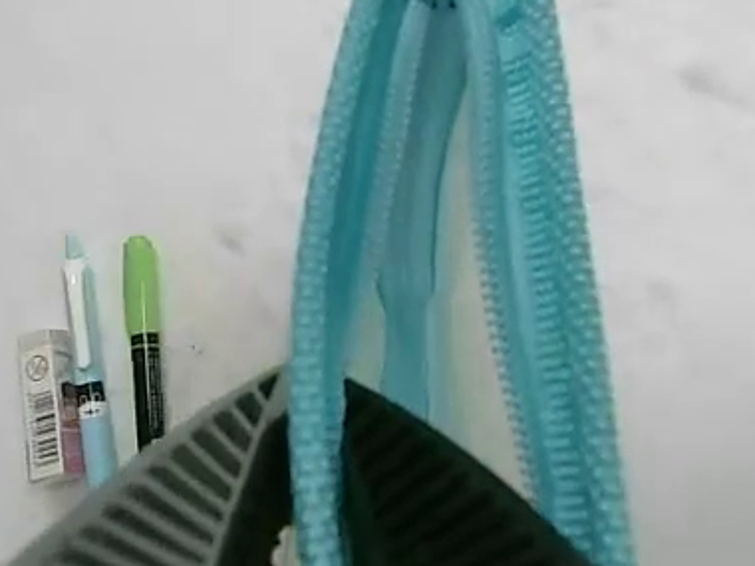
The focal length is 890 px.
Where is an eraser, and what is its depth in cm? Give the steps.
Position in the image: (46, 408)
Edge pixels: (44, 330), (56, 478)
Span in pixels = √((56 − 44)² + (478 − 330)²) = 148 px
Physical span ≈ 5.8 cm
Depth = focal length × physical span ÷ span in pixels = 890 × 5.8 ÷ 148 = 34.9 cm
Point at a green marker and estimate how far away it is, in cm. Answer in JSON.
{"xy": [140, 340], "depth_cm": 35.1}
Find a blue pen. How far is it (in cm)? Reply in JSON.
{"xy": [86, 366], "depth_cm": 35.6}
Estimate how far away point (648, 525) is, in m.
0.283
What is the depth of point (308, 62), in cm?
36.7
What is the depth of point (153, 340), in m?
0.352
